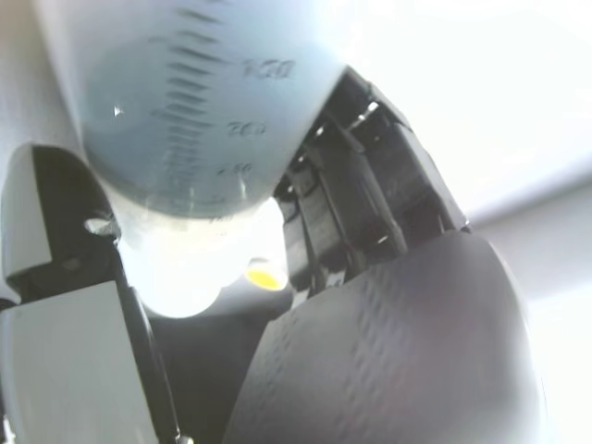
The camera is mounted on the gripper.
point column 555, row 278 range from camera (cm) = 27.8
point column 5, row 97 depth from viewpoint (cm) = 12.6
closer to camera (point column 41, row 127 vs point column 548, row 210) = point column 41, row 127
point column 559, row 216–point column 41, row 127 distance (cm) = 39.4
distance from camera to point column 27, row 97 (cm) = 12.8
